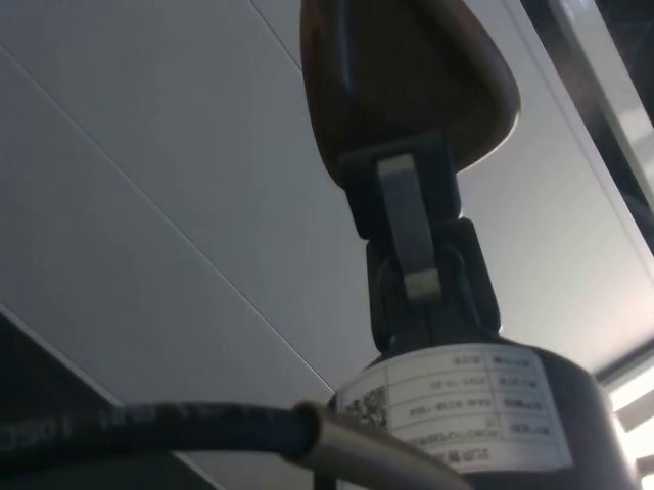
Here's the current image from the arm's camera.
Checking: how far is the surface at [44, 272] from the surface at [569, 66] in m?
1.51 m
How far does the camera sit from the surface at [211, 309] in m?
1.47 m
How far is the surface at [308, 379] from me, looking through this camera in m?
1.62 m
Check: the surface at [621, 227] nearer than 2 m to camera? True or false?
true
